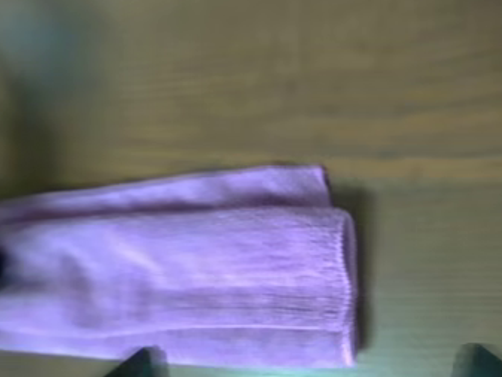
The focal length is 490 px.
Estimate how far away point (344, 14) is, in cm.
30.3
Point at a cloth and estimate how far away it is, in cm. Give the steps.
Location: (195, 265)
Edges: (157, 181), (157, 346)
Span in pixels = 346 - 181 = 165 px
True span ≈ 11.4 cm
Distance from the camera = focal length * true span / span in pixels = 490 * 11.4 / 165 = 33.9 cm
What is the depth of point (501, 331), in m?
0.259
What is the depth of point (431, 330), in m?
0.271
